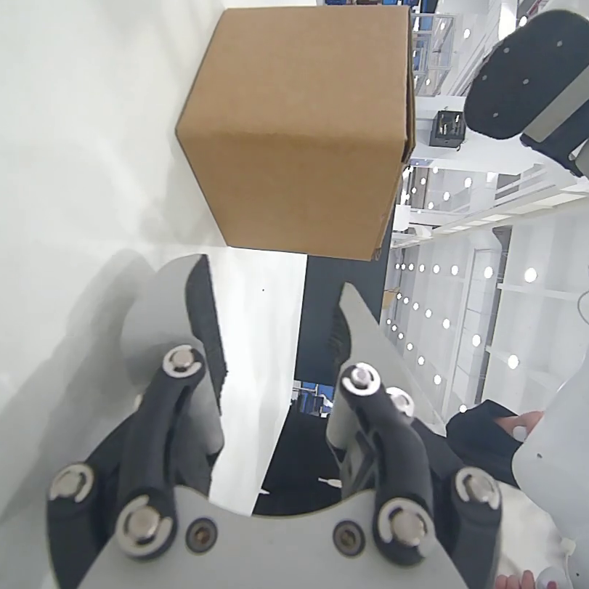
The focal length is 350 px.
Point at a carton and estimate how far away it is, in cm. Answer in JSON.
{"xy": [299, 139], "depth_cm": 12.0}
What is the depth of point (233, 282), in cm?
22.0
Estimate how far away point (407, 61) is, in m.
0.13
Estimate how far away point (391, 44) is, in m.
0.13
